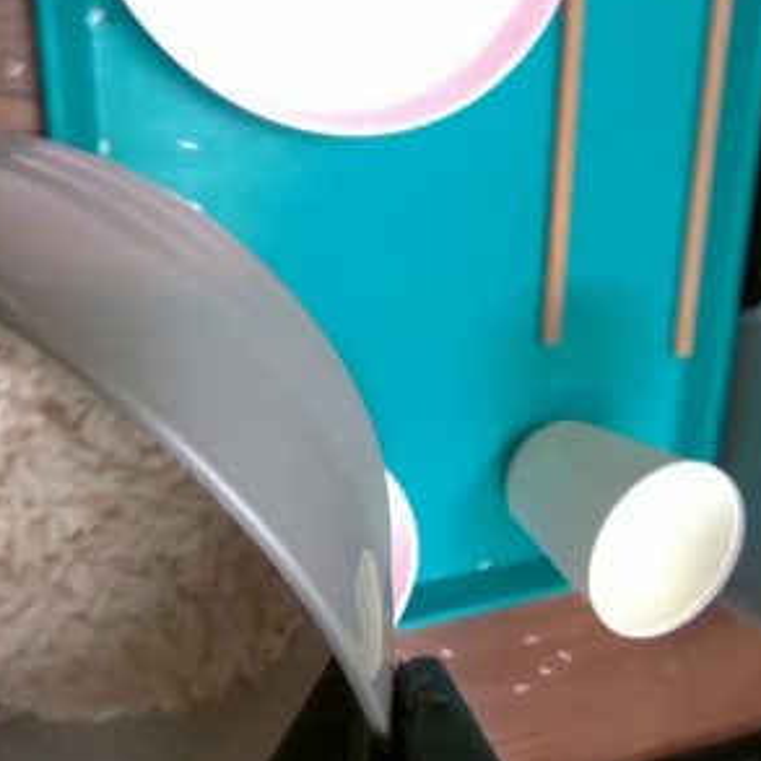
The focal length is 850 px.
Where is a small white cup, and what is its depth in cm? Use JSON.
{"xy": [629, 510], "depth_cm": 32.7}
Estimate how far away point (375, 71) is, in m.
0.318
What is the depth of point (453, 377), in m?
0.376
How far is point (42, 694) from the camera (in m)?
0.136
